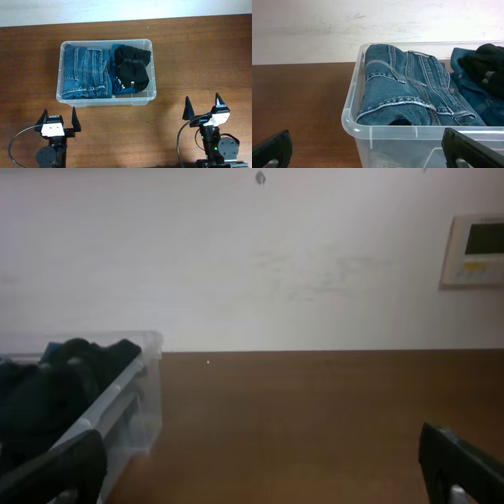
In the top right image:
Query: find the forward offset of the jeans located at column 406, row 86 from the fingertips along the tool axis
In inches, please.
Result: about 4.7 inches
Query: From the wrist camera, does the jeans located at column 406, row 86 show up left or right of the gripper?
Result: right
